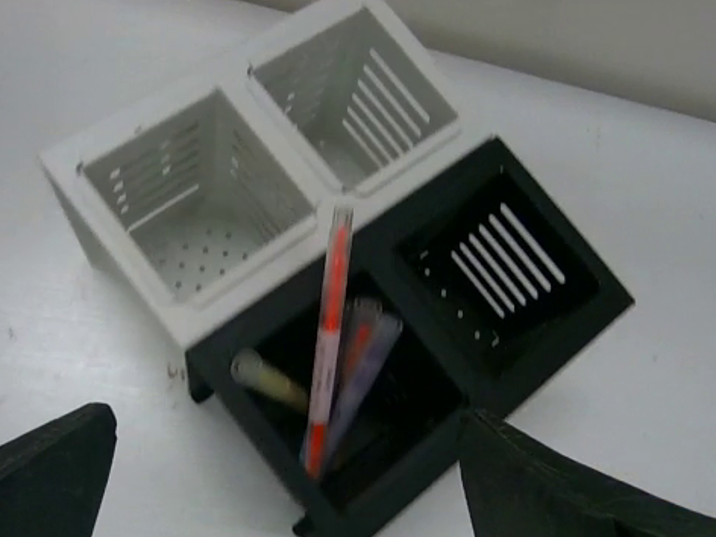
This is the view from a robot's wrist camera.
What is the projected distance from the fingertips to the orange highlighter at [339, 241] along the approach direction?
About 10.9 centimeters.
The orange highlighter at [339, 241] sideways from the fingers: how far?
Right 1.9 centimeters.
